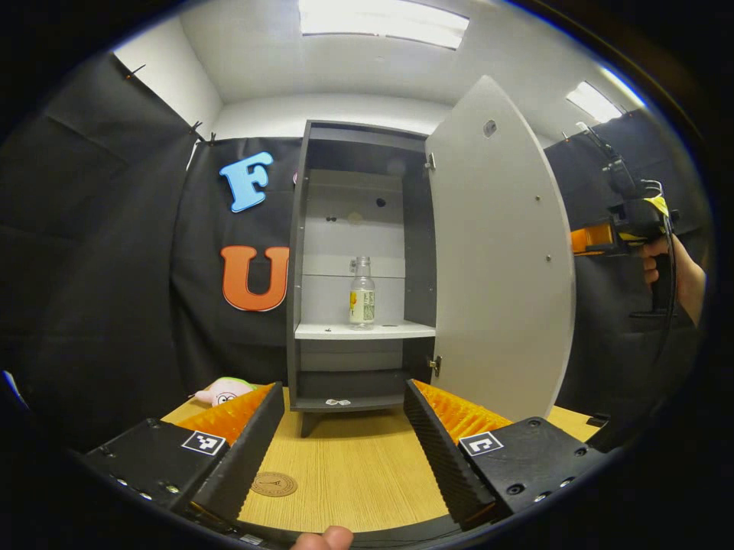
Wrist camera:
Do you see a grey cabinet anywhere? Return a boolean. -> True
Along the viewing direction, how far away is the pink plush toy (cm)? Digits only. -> 50.1
